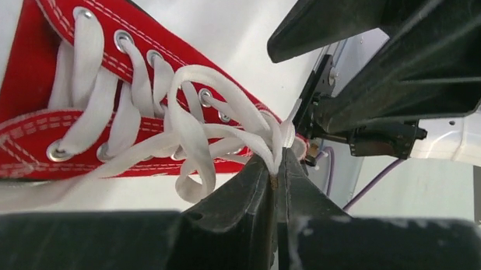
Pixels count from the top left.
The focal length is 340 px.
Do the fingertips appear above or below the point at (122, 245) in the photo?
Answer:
above
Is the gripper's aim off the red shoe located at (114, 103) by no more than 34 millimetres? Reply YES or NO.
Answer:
NO
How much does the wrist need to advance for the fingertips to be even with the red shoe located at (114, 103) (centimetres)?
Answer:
0.9 centimetres
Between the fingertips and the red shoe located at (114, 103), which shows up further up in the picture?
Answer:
the red shoe located at (114, 103)
